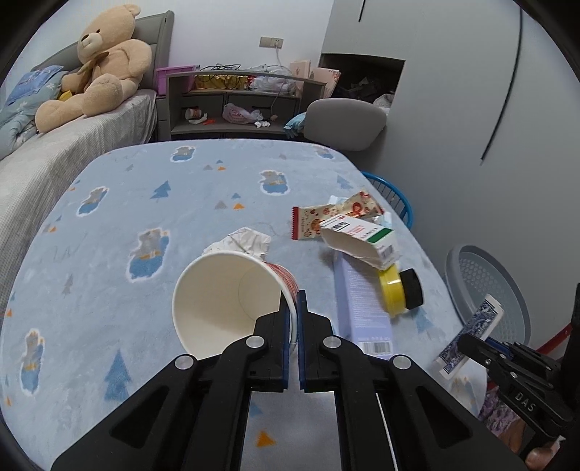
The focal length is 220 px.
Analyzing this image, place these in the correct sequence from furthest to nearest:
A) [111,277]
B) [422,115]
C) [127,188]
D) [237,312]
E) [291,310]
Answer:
[422,115] → [127,188] → [111,277] → [237,312] → [291,310]

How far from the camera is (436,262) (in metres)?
0.651

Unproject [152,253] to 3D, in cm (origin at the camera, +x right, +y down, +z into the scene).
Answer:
(-16.9, 0.7, 23.3)

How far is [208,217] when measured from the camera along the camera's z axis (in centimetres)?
29.4

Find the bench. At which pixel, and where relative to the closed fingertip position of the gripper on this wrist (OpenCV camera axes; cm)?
[127,188], offset (-29.4, -13.9, 17.9)

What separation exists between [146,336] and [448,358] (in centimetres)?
28.3

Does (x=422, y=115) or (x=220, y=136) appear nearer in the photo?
(x=422, y=115)

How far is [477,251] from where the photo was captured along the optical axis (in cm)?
35.3

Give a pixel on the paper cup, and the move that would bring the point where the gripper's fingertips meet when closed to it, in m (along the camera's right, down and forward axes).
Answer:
[232,300], offset (-0.041, 0.003, 0.019)

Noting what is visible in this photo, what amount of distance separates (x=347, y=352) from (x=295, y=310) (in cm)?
3.8

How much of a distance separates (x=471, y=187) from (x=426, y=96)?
1.273ft

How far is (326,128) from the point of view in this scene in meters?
0.763

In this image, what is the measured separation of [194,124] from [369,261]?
118.4 cm

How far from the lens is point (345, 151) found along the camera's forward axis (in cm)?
116.2

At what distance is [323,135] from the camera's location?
0.799m

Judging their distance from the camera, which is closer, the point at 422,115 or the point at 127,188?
the point at 127,188

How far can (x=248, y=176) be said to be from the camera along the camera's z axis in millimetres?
391

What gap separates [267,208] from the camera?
33.2 centimetres

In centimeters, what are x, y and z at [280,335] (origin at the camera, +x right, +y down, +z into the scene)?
(-0.5, 3.6, 8.6)
